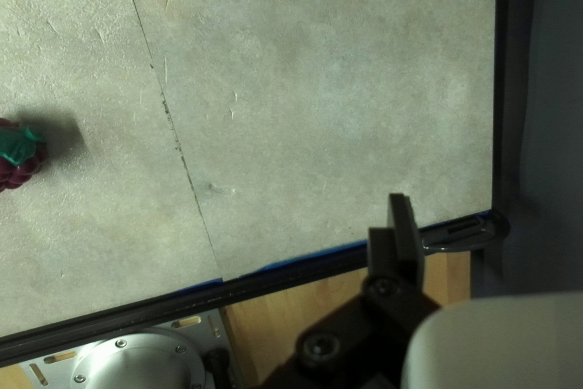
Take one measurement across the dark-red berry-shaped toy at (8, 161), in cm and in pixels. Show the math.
True size ≈ 5.0 cm
Edges: (8, 120), (8, 188)
Apparent size = 188 - 120 = 68 px
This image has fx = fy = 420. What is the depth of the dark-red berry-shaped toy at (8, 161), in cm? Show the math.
Depth = focal length × true size / apparent size = 420 × 5.0 / 68 = 30.9 cm
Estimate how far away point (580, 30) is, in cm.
39.6
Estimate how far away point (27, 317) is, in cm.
39.1
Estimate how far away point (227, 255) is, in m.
0.421
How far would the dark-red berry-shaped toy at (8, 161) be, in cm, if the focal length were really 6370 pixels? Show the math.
Depth = focal length × true size / apparent size = 6370 × 5.0 / 68 = 468.4 cm
